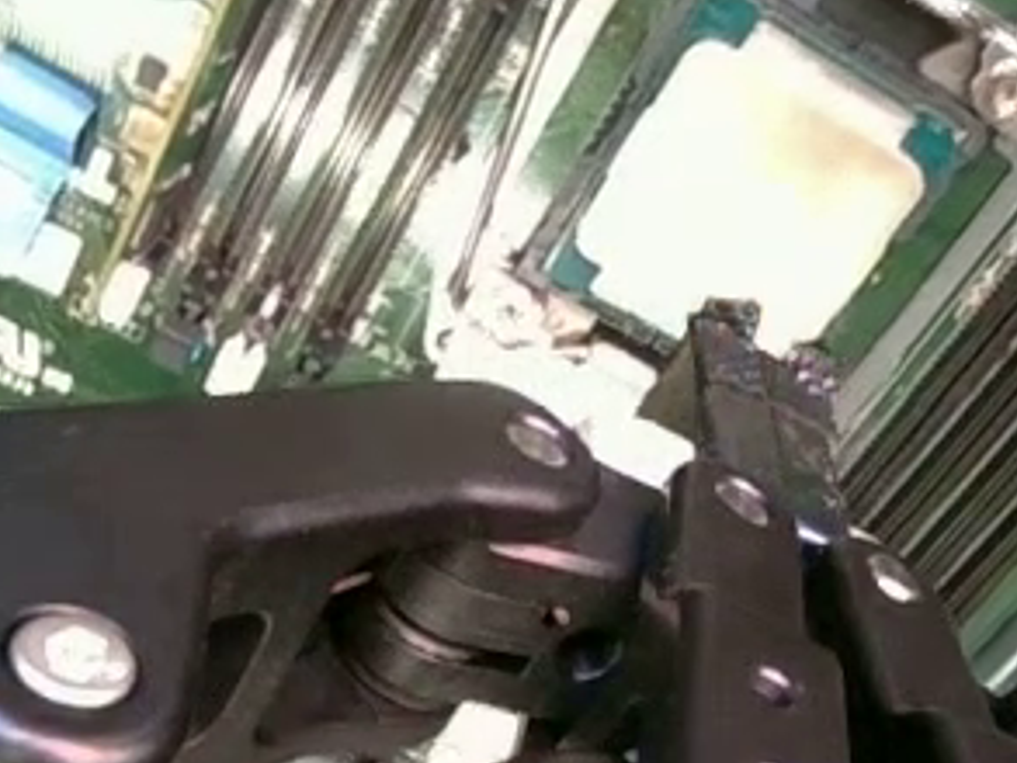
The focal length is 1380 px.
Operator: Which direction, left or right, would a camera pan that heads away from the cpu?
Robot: Left
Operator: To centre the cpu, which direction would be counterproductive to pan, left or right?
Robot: Left
